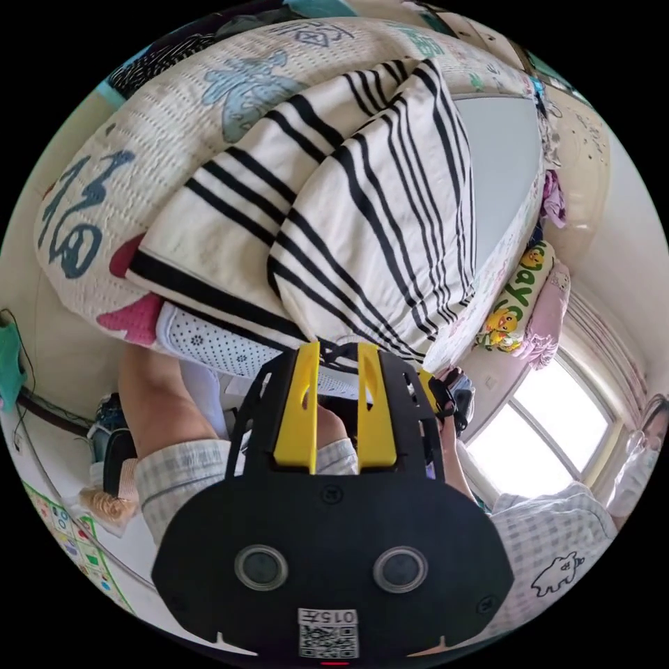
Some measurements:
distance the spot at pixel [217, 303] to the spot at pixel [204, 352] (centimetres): 5.2
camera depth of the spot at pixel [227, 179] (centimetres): 8.3
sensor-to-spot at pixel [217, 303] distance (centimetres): 12.7
